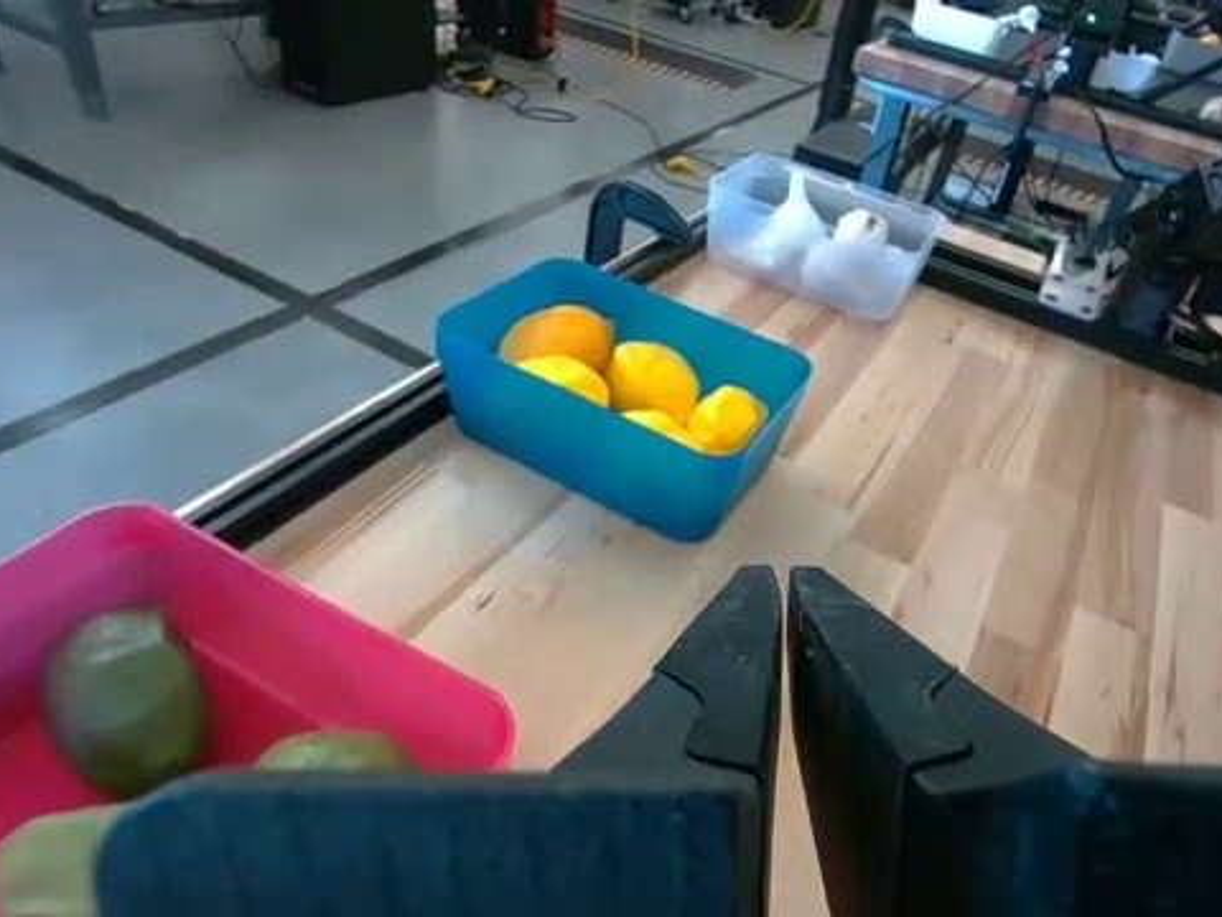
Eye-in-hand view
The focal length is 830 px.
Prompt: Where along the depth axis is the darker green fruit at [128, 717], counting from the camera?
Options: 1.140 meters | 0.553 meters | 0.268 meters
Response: 0.268 meters

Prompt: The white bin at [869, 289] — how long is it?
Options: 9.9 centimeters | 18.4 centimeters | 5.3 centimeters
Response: 18.4 centimeters

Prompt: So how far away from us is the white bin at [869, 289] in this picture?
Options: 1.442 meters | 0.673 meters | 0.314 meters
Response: 0.673 meters

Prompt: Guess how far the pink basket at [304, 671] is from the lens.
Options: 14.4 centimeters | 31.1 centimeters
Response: 31.1 centimeters

